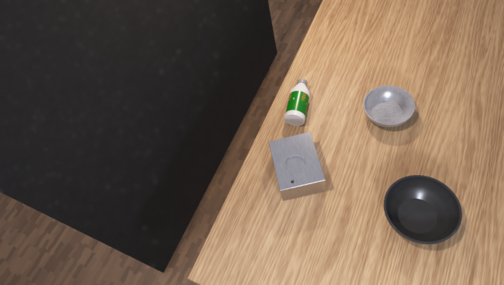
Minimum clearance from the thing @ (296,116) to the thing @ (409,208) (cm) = 29.1
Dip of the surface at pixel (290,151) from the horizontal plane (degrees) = 0
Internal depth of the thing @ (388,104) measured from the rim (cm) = 3.8
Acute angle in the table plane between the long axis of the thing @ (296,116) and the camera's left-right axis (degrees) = 76
